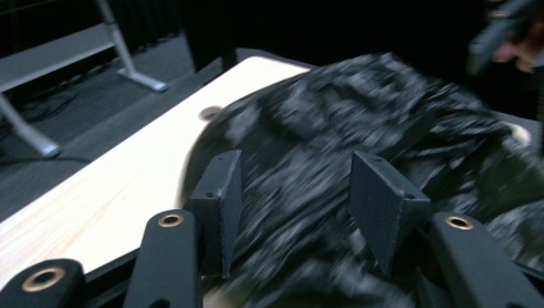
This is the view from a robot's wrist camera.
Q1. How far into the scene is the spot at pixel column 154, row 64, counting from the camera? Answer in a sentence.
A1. The distance from the camera to the spot at pixel column 154, row 64 is 212.9 cm.

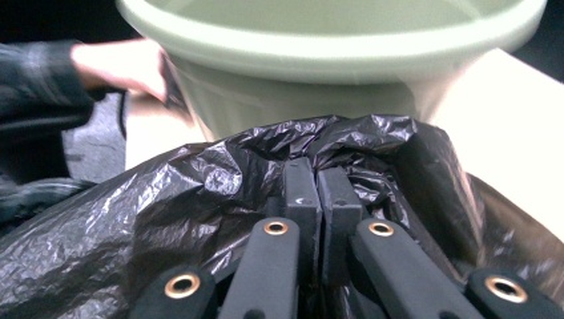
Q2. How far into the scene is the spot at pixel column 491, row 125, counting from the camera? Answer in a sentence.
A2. The distance from the camera to the spot at pixel column 491, row 125 is 34.6 cm.

